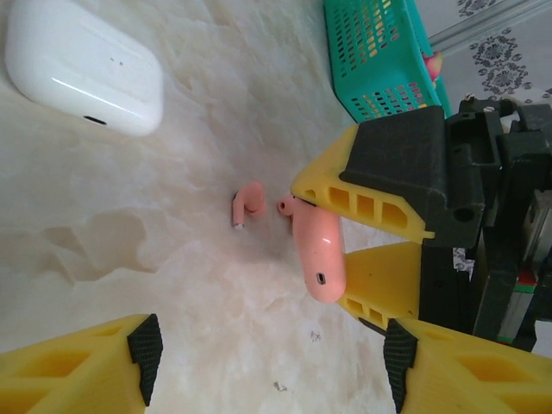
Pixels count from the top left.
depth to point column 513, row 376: 0.061 metres
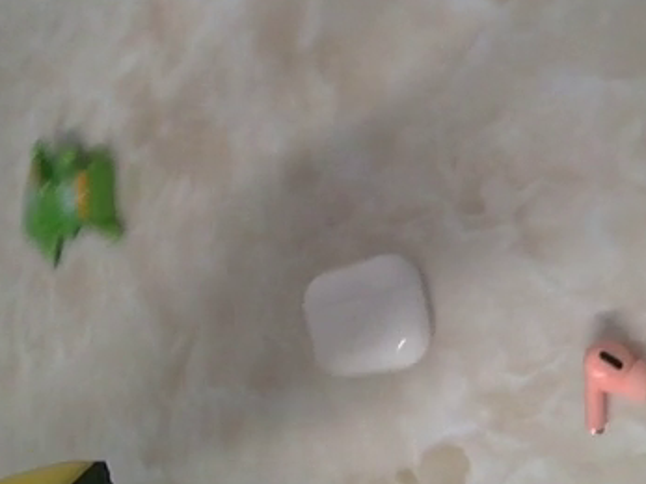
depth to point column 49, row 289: 0.560 metres
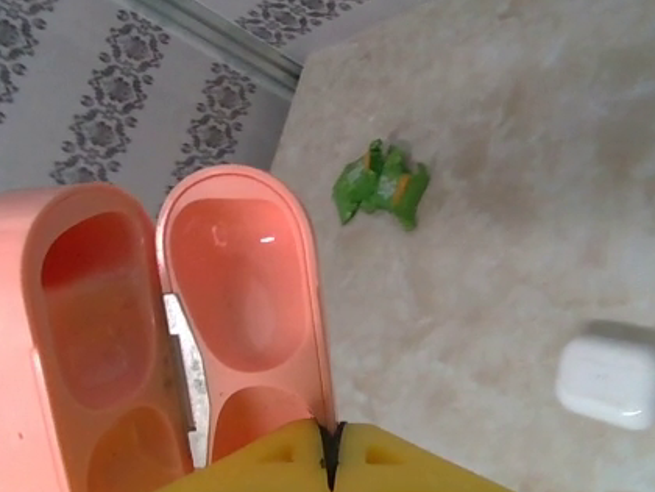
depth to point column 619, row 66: 0.413 metres
